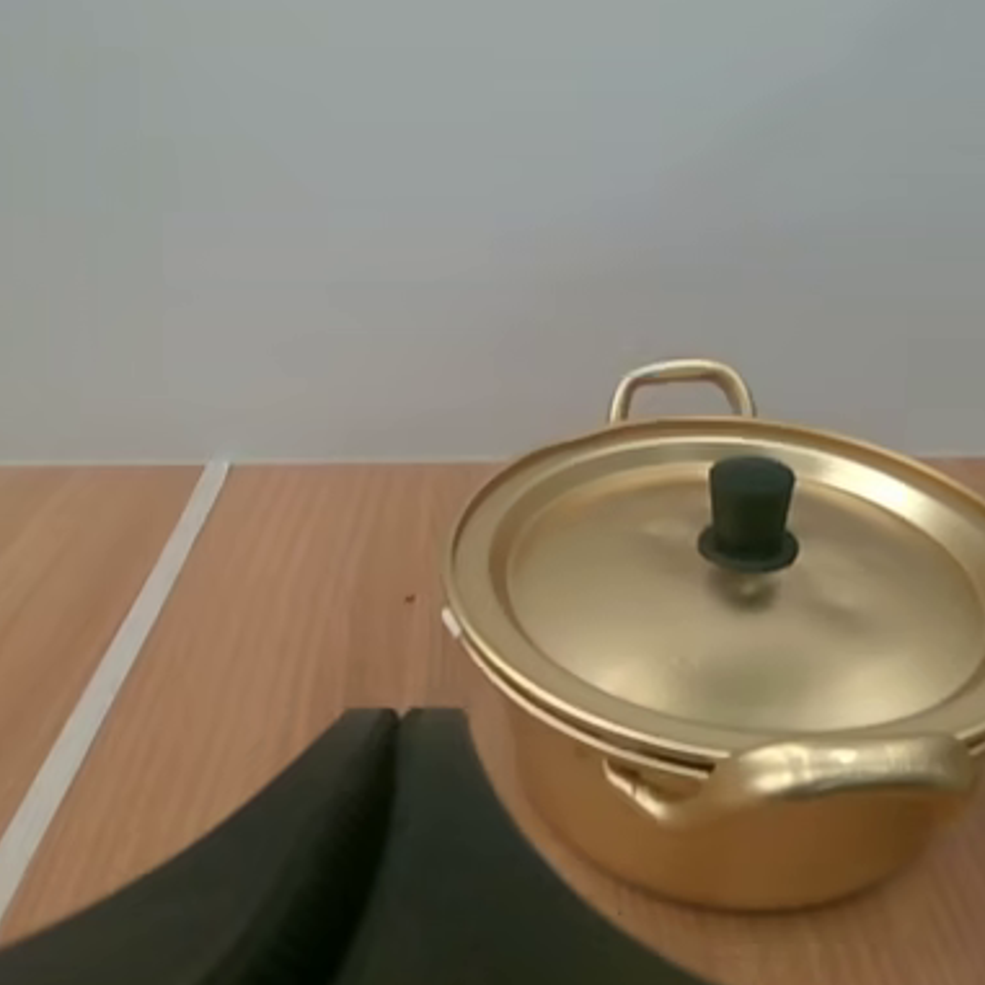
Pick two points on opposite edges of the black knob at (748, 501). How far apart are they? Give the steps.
True span ≈ 3.2 cm
Edges: (748, 456), (748, 572)
Span in the image = 572 - 456 = 116 px
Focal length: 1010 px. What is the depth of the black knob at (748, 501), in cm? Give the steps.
Depth = focal length × true span / span in the image = 1010 × 3.2 / 116 = 27.9 cm
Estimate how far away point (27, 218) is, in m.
0.443
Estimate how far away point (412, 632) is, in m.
0.381
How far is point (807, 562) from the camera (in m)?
0.279
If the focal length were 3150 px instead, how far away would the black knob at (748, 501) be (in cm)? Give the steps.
Depth = focal length × true span / span in the image = 3150 × 3.2 / 116 = 86.9 cm
